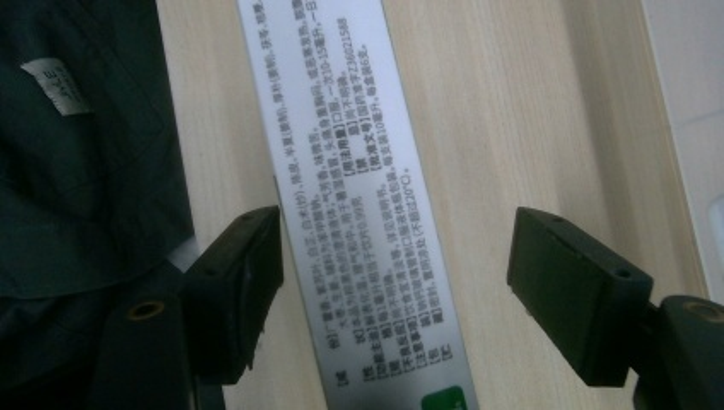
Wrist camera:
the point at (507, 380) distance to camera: 164 millimetres.
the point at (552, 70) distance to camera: 163 millimetres.
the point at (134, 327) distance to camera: 59 millimetres.
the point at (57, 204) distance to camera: 196 millimetres.
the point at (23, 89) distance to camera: 205 millimetres.
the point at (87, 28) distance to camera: 234 millimetres.
